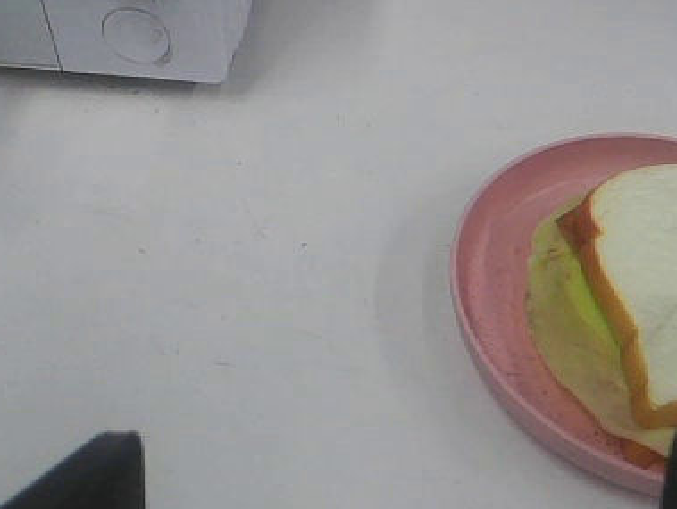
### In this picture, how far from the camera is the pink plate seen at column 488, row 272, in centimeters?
It's about 43.8 centimeters away.

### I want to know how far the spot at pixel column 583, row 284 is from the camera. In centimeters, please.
40.8 centimeters.

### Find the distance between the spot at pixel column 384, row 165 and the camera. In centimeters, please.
That's 50.3 centimeters.

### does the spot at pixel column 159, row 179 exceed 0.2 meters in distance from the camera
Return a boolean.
true

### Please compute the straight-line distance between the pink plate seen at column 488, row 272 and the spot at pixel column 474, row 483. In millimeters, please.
108 millimeters

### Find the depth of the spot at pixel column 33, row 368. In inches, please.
Close to 16.4 inches.

